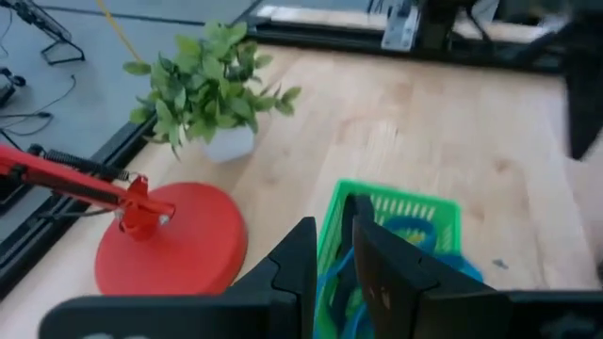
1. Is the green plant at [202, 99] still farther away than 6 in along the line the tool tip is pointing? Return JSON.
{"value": true}
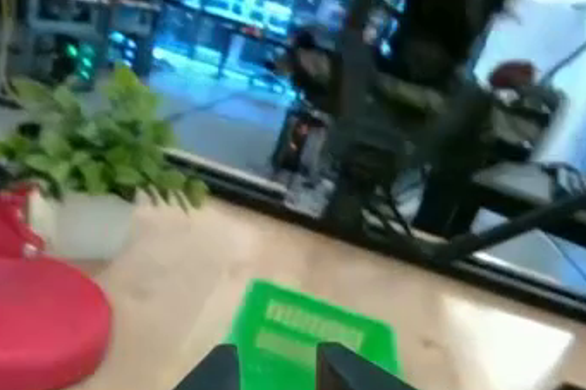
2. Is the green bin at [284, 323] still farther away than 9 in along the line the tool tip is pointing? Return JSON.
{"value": true}
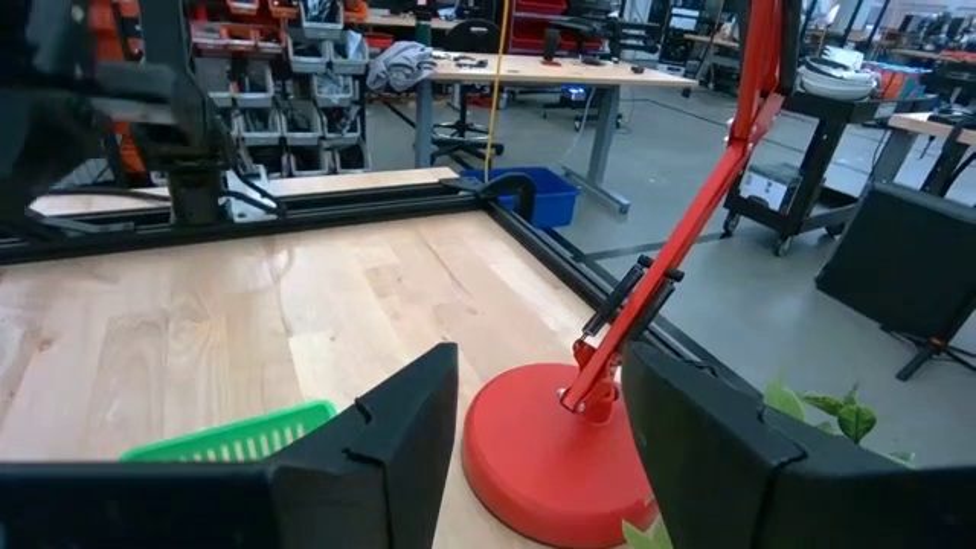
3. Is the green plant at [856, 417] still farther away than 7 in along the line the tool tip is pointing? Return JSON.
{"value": false}
